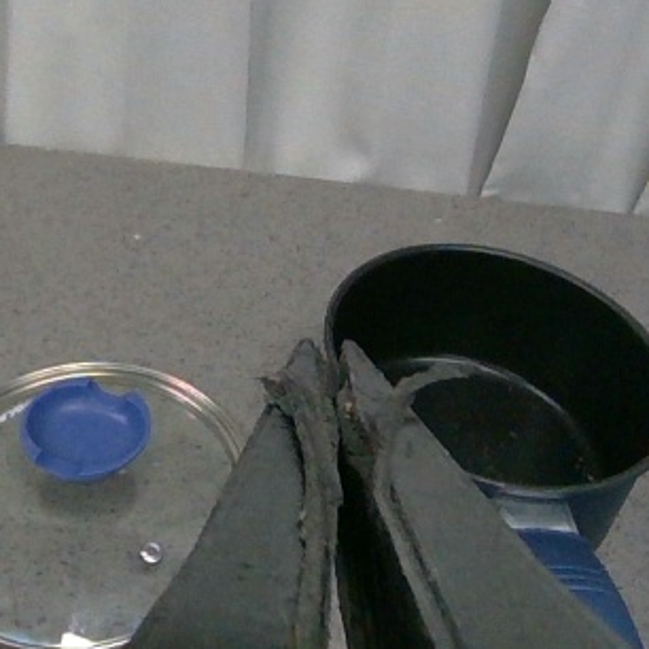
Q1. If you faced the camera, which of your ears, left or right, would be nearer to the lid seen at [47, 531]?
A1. right

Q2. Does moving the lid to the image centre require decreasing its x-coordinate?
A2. no

